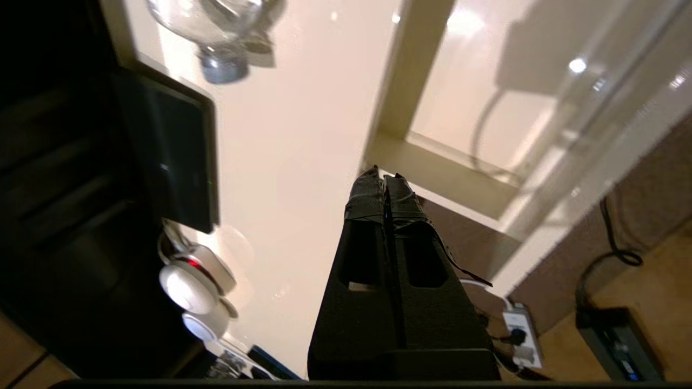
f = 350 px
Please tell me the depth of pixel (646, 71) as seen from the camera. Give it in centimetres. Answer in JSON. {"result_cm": 20.4}
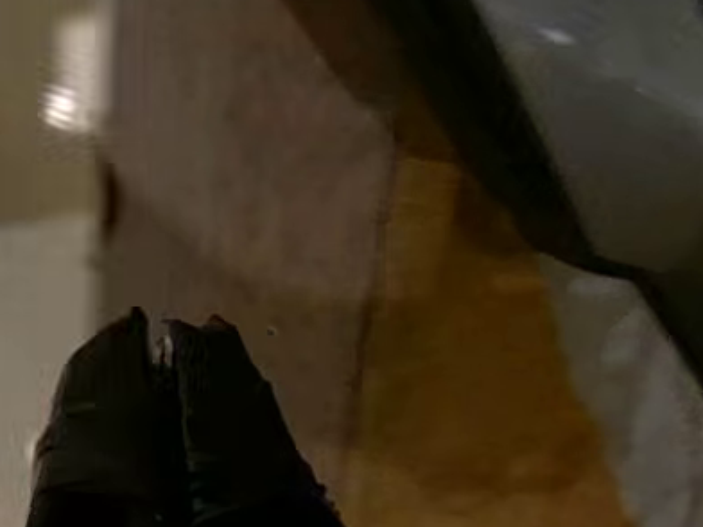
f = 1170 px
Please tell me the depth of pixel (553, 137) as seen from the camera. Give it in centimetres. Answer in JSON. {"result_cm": 42.4}
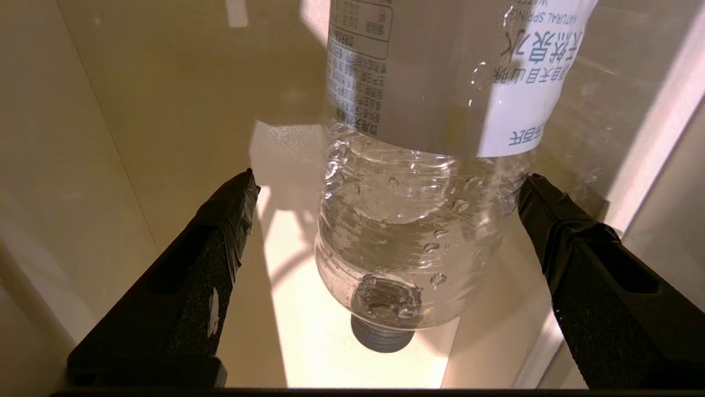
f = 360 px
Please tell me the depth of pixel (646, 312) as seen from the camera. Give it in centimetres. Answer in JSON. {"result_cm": 7.1}
